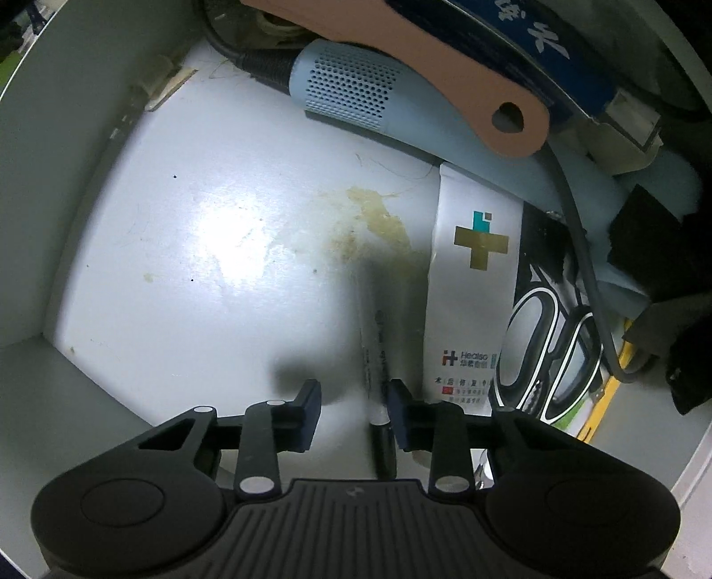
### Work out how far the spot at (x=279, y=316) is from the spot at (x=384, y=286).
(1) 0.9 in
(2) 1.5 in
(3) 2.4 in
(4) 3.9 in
(3)

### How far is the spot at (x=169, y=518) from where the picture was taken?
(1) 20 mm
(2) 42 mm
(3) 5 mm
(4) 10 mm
(2)

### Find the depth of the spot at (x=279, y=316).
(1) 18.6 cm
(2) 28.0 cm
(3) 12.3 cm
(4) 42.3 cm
(1)

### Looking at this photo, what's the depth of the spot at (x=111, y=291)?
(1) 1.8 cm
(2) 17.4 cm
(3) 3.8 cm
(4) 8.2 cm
(2)

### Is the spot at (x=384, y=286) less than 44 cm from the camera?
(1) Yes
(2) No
(1)

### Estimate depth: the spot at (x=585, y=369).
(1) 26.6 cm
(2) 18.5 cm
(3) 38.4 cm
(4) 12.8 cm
(2)

